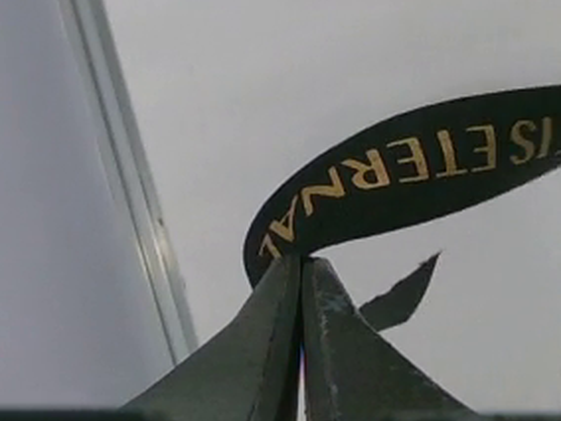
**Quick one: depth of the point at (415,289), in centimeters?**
40.3 cm, roughly.

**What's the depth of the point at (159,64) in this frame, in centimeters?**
About 46.1 cm.

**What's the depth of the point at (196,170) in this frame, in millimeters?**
Roughly 460 mm.

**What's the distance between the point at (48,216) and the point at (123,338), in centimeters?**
The distance is about 10.1 cm.

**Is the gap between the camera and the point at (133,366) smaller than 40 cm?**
no

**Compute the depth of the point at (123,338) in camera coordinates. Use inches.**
Somewhere near 21.5 in.

